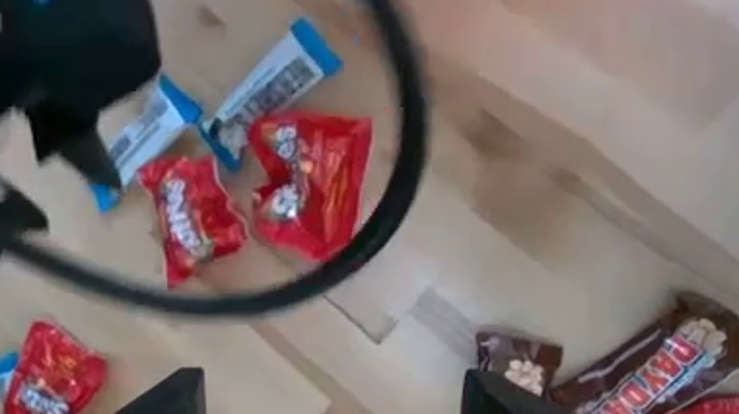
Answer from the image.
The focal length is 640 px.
Suppose someone mistakenly exchanged the positions of the dark brown candy bar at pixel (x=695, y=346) and the red packet at pixel (x=312, y=146). Would the dark brown candy bar end up on the right or left of the red packet at pixel (x=312, y=146) from this camera's view?
left
If we keep only the pixel columns to the left of the red packet at pixel (x=312, y=146)'s center, is the dark brown candy bar's center kept?
no
In standard image coordinates, where y grows downward, which of the dark brown candy bar or the red packet at pixel (x=312, y=146) has the larger y value?
the dark brown candy bar
